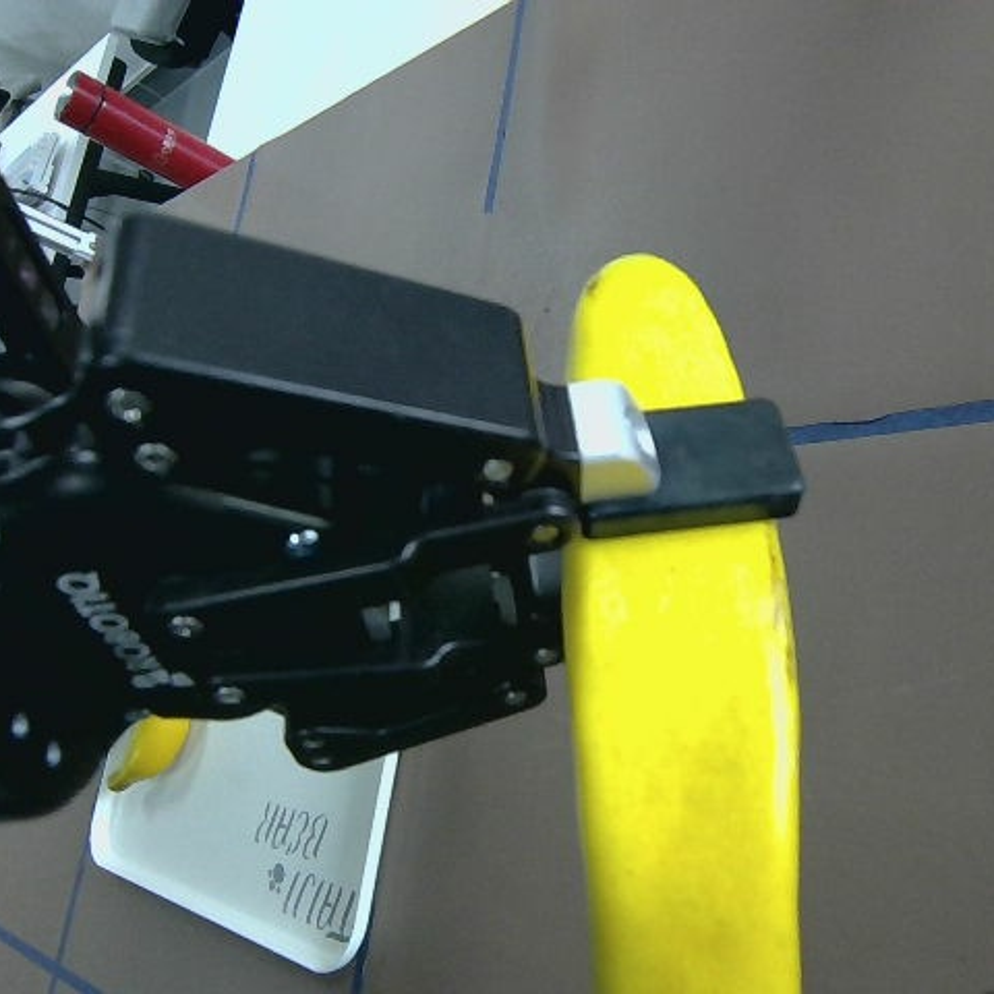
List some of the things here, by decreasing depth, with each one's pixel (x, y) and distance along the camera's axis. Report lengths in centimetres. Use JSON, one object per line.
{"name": "red cylinder", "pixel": [110, 117], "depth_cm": 112.1}
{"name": "white tray", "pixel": [278, 854], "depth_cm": 64.9}

